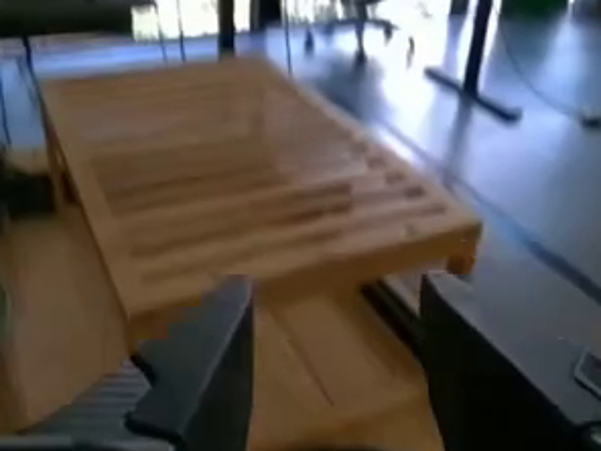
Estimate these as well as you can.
- For point (516,3) and point (315,413), which is farther from the camera?
- Point (516,3).
- For point (530,397) and point (445,218), which is farther from the camera?
- Point (445,218).
- For point (132,216) and point (45,332), which is farther from the camera?
- Point (45,332).
- Tell me the distance from the viewpoint to point (319,360).
- Roughly 583 mm.
- Roughly how far is point (530,397) from point (45,332) in the actual scene?
- Roughly 584 mm.
- What is the true 3D distance from point (315,413) to point (445,218)?
- Roughly 188 mm.
